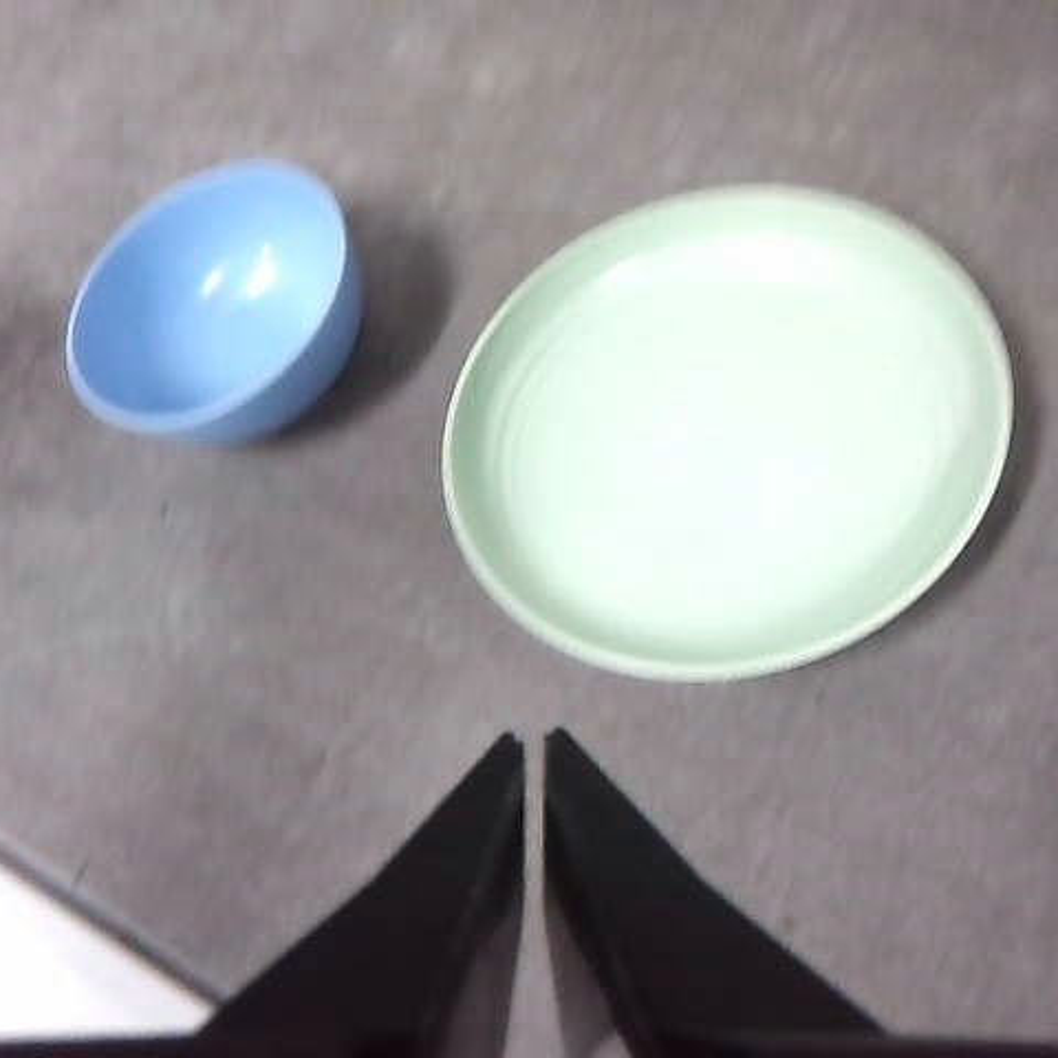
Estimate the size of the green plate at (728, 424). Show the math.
Real size ≈ 19.9 cm
Edge pixels: (446, 432), (1008, 432)
Size in the image = 1008 - 446 = 562 px
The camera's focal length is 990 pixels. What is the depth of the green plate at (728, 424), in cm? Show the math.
Depth = focal length · real size / size in the image = 990 · 19.9 / 562 = 35.1 cm
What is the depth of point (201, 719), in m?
0.40
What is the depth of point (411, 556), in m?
0.40
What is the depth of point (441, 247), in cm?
46.6
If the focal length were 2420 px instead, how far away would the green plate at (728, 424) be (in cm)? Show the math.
Depth = focal length · real size / size in the image = 2420 · 19.9 / 562 = 85.7 cm
